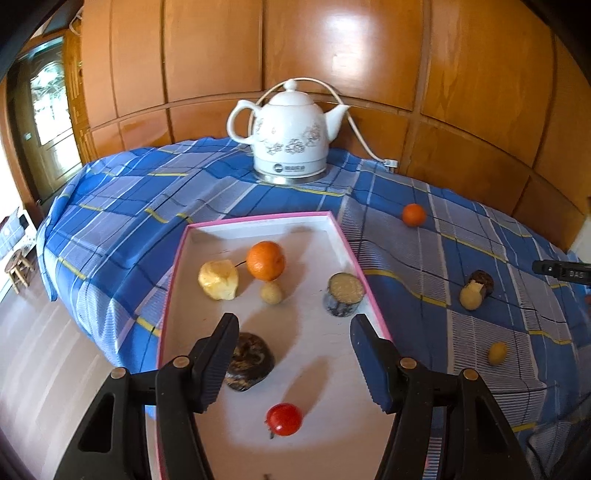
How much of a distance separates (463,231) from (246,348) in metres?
0.41

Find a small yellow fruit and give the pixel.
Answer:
(496,353)

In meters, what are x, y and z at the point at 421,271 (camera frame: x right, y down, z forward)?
(0.166, 0.019, 0.263)

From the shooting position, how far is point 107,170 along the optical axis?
514 millimetres

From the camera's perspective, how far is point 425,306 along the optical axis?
22.3cm

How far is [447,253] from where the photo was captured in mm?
294

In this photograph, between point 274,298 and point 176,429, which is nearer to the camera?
point 176,429

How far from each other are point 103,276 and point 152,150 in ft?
1.95

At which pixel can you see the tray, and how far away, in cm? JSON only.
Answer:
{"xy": [314, 345], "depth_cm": 19.1}

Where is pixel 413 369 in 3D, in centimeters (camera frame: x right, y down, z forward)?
(4.5, 4.2, 6.9)

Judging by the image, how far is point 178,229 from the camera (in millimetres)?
286

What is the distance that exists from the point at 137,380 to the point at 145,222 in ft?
1.05

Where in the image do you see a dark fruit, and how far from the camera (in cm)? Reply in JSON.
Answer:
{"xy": [249, 360], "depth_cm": 15.6}

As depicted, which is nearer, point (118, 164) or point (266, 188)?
point (266, 188)

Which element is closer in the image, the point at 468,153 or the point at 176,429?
the point at 176,429

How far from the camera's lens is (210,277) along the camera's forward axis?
207 millimetres

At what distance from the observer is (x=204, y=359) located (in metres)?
0.07

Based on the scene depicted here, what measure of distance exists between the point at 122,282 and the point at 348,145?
1.811 feet

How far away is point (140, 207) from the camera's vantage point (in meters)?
0.36

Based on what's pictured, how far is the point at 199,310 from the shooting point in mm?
211
